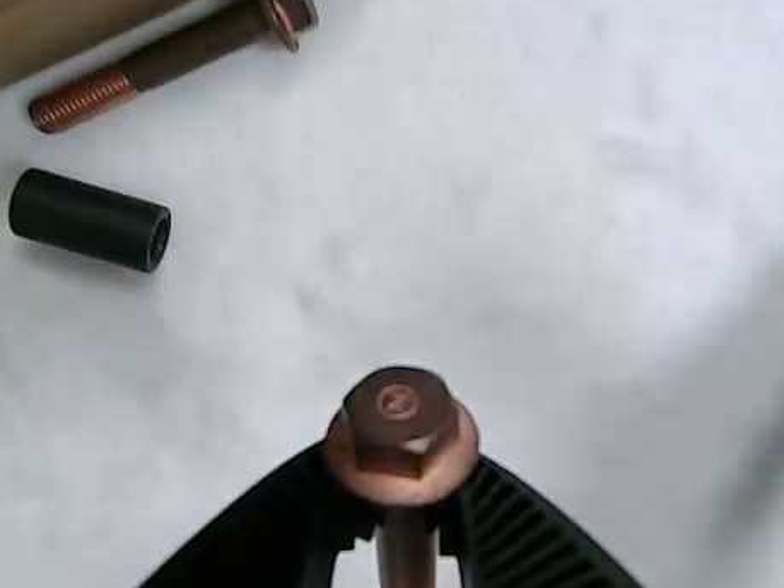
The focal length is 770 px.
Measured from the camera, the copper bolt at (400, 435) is 0.11 m away.
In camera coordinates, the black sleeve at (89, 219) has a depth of 0.19 m.
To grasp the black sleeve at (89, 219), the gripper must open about 0.02 m.
